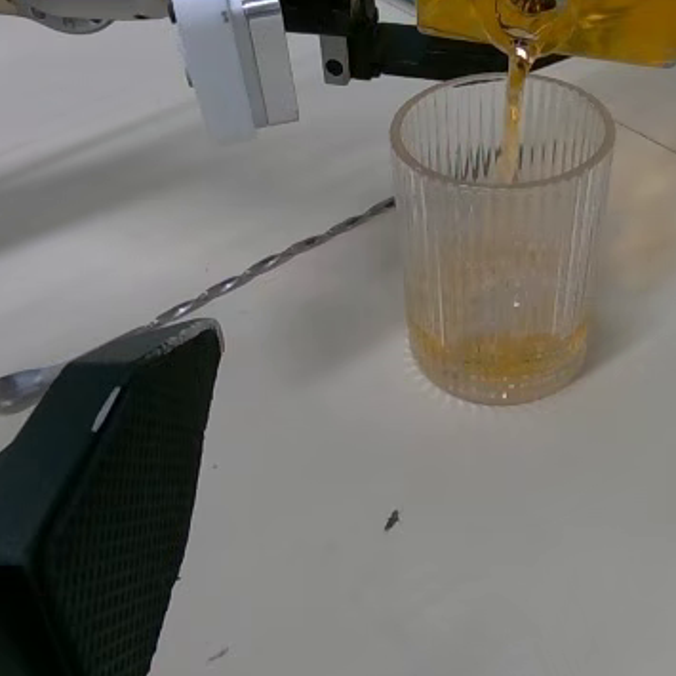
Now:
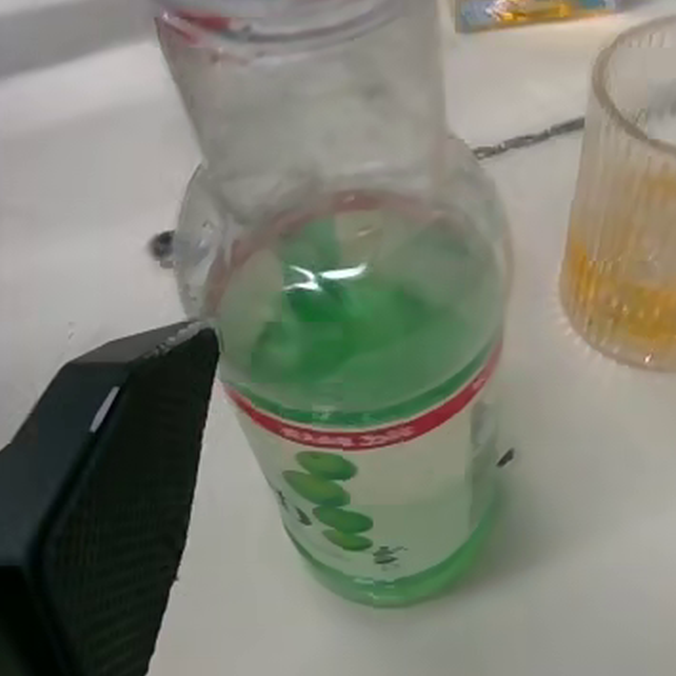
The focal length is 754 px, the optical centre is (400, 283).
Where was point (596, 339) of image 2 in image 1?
[454, 387]
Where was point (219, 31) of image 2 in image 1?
moved
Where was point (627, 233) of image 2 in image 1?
[457, 275]
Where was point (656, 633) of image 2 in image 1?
[573, 651]
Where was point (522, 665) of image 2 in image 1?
out of view
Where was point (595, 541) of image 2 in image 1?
[496, 579]
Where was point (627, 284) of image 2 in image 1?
[469, 325]
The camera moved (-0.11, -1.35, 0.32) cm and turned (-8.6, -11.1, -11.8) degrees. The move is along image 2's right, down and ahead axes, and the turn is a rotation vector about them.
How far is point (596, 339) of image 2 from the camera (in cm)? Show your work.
Same point in image 1: (454, 387)
Lens distortion: small
Without the rotation = (454, 387) rotated by (8.6, 11.1, 11.8) degrees = (591, 299)
Shift in y = 299 - 339 = -40 px
Pixels from centre = 299 - 283 = 16 px
Depth = (focal length · move down - pixels from centre · move ahead) / shift = (754 · (-1.35) - 16 · 0.32) / (-40) = (-1017.9 - 5.12) / (-40) = -1023.02 / (-40) = 25.6 cm
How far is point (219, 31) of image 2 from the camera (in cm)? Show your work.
Same point in image 1: it moved, so can't triangulate
Depth by eye ≈ 8.7 cm
